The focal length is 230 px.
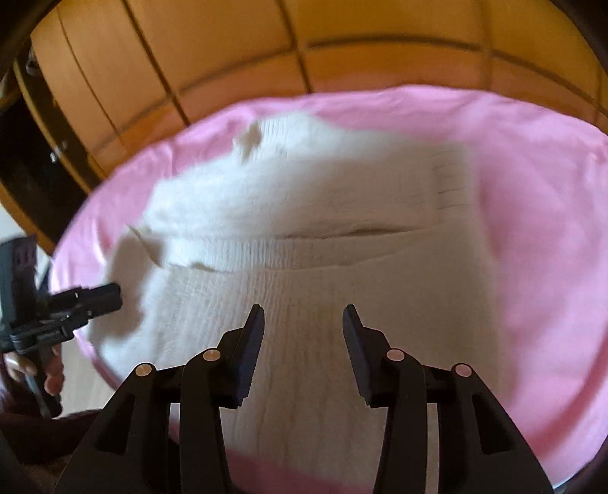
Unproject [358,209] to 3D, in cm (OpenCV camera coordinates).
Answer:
(5.3, -4.7, 22.2)

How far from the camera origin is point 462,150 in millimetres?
237

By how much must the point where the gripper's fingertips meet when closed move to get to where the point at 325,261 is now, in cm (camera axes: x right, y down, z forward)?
(1.9, -3.3, 8.2)

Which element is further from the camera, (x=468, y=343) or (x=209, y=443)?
(x=468, y=343)

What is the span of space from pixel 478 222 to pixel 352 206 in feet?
0.45

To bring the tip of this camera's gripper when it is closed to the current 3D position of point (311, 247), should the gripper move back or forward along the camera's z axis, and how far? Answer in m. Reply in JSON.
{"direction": "forward", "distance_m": 0.087}

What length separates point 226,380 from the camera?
7.1 cm

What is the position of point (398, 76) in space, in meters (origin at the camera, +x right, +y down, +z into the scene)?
(0.188, -0.361, 0.335)

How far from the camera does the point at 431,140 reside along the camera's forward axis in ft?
0.85

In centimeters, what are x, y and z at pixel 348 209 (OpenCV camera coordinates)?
(4.4, -4.6, 22.3)

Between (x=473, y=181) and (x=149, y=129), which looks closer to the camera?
(x=473, y=181)

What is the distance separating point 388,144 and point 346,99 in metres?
0.22

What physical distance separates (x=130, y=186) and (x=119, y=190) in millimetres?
74

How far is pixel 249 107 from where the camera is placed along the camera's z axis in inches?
17.15

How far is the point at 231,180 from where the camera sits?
267mm

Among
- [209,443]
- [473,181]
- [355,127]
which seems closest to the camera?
[209,443]

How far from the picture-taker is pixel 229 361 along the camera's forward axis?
0.257ft

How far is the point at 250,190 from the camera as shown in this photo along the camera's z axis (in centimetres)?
25.3

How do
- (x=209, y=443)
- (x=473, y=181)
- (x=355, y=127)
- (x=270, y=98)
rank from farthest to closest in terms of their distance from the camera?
(x=270, y=98) → (x=355, y=127) → (x=473, y=181) → (x=209, y=443)

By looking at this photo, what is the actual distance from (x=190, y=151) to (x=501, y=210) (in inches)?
22.20

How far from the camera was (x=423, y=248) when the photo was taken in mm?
197

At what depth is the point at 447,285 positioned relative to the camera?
0.573 ft

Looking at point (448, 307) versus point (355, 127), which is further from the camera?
point (355, 127)

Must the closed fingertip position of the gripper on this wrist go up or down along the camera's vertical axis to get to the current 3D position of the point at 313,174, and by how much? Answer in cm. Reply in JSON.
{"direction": "up", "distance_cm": 12.7}

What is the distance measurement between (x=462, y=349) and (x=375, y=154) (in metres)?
0.22

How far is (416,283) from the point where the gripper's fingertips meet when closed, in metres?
0.11

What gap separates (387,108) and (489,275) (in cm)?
32.2
